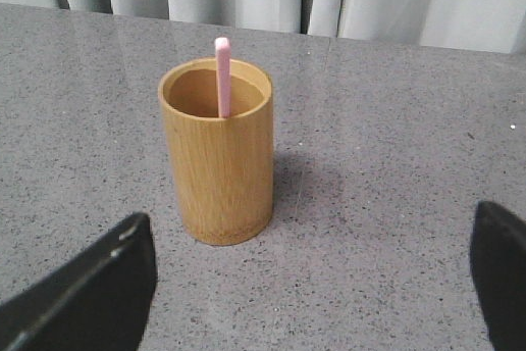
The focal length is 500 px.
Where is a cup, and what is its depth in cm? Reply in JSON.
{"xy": [221, 157], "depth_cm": 34.6}
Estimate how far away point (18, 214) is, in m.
0.421
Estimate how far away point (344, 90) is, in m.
0.595
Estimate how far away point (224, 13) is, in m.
0.733
